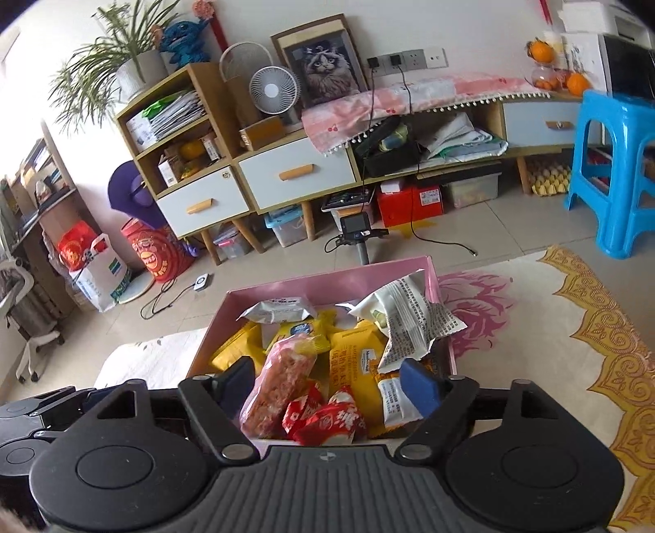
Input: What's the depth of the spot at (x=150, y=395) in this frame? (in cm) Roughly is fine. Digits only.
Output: 8
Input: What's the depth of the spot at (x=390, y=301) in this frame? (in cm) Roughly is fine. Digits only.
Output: 23
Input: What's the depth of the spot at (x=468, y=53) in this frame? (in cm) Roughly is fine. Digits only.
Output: 83
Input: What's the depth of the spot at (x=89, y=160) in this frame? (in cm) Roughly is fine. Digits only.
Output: 116
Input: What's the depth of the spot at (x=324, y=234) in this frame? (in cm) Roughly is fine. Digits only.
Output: 118
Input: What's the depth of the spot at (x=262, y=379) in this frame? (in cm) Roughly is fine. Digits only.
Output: 22
